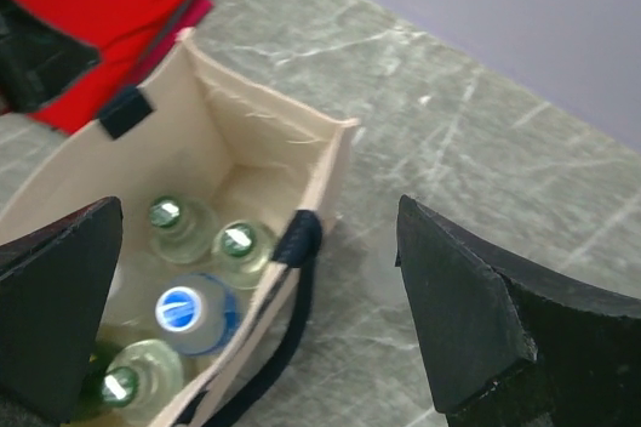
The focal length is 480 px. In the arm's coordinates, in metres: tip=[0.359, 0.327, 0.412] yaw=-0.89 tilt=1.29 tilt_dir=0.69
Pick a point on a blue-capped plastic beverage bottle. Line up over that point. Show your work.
Blue-capped plastic beverage bottle: at (198, 309)
Spot straight below the gripper: (281, 279)
Error right in the picture ~ -0.060 m
Error up in the picture ~ -0.013 m
Picture right, in the arm's axes = (cos(yaw), sin(yaw)) = (cos(-0.89), sin(-0.89)) = (0.629, -0.777)
Picture up, in the arm's axes = (-sin(yaw), cos(yaw)) = (0.777, 0.629)
Move = error right * picture right + error up * picture up = -0.060 * (0.629, -0.777) + (-0.013) * (0.777, 0.629) = (-0.048, 0.038) m
Target = tip + move = (0.359, 0.327) + (-0.048, 0.038) = (0.311, 0.365) m
Length of the move = sqrt((-0.048)**2 + 0.038**2) = 0.061 m
Lined up before the move (within 0.02 m)? 0.061 >= 0.02, so no
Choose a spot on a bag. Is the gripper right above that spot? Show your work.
Bag: at (200, 132)
Spot straight below the gripper: (281, 279)
Error right in the picture ~ -0.079 m
Error up in the picture ~ 0.145 m
Picture right, in the arm's axes = (cos(yaw), sin(yaw)) = (cos(-0.89), sin(-0.89)) = (0.629, -0.777)
Picture up, in the arm's axes = (-sin(yaw), cos(yaw)) = (0.777, 0.629)
Move = error right * picture right + error up * picture up = -0.079 * (0.629, -0.777) + 0.145 * (0.777, 0.629) = (0.063, 0.153) m
Target = tip + move = (0.359, 0.327) + (0.063, 0.153) = (0.422, 0.480) m
Length of the move = sqrt(0.063**2 + 0.153**2) = 0.165 m
Lined up (within 0.02 m)? 0.165 >= 0.02, so no
